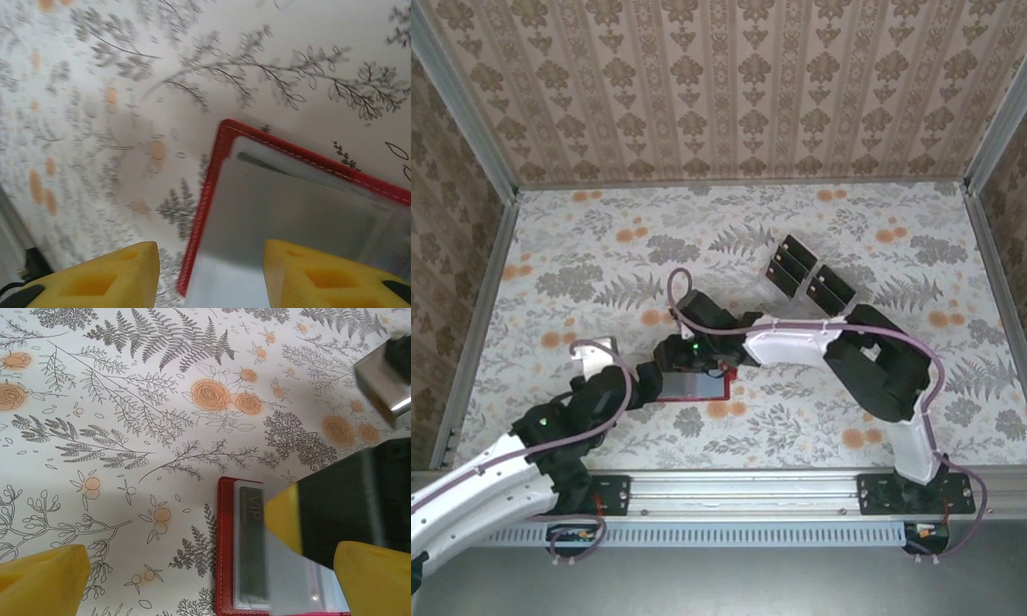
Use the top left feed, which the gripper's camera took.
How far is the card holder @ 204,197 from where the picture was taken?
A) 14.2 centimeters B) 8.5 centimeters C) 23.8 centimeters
A
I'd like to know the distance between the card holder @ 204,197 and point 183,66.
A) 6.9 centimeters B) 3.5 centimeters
A
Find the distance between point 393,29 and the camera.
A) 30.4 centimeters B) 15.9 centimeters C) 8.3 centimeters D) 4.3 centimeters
C
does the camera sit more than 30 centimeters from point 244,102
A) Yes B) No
B
